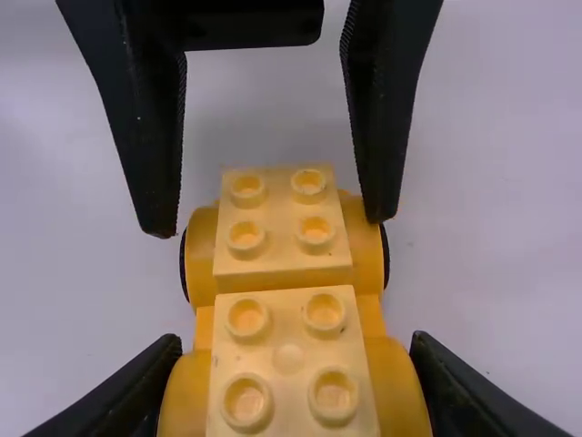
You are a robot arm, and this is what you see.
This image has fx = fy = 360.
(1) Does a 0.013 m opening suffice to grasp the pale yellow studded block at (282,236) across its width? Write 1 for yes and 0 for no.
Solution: 0
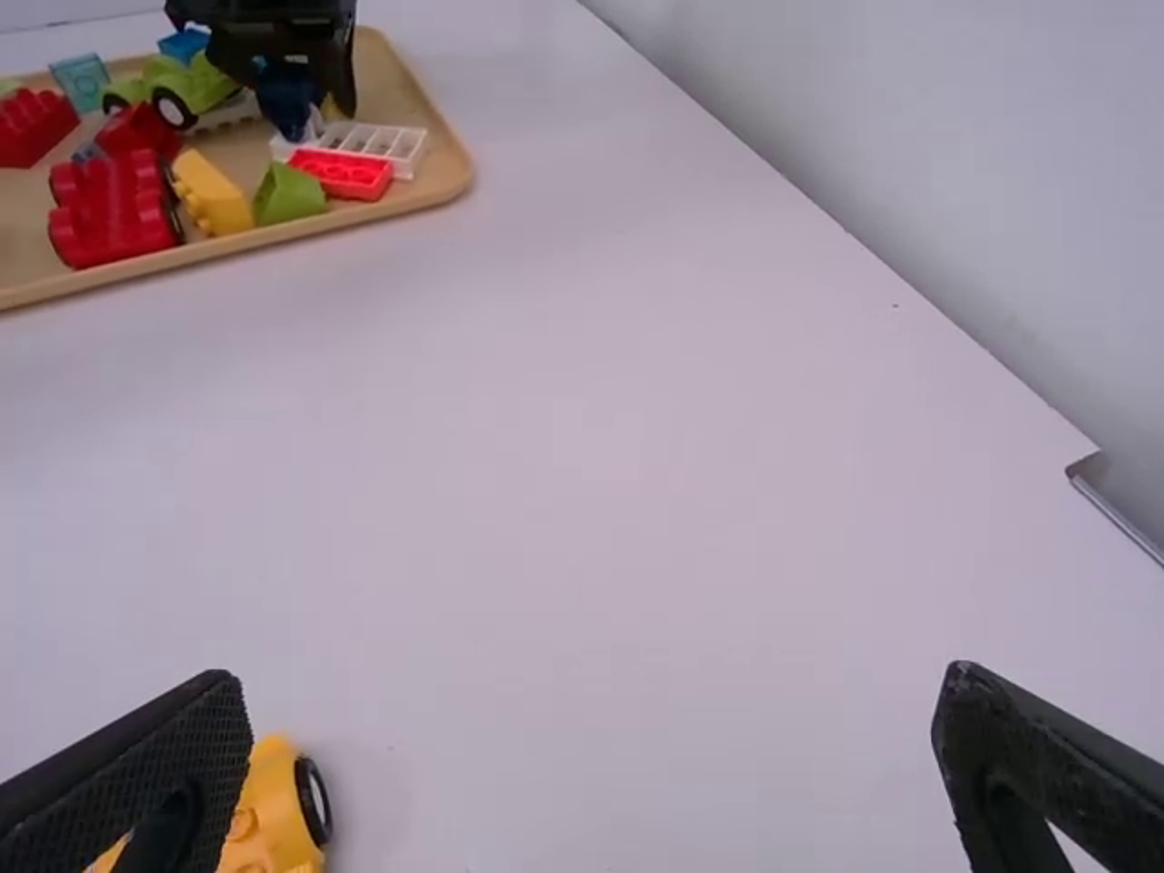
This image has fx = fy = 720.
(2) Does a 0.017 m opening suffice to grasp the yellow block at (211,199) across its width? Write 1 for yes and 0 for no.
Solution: 0
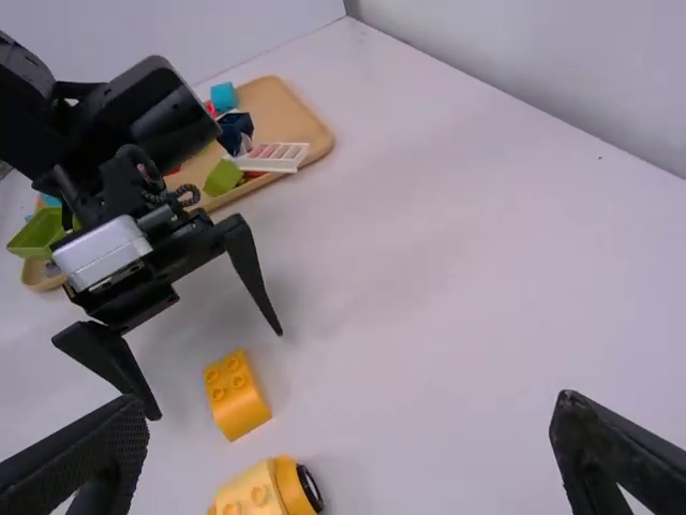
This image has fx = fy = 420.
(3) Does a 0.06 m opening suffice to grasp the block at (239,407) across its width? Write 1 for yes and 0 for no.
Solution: 1
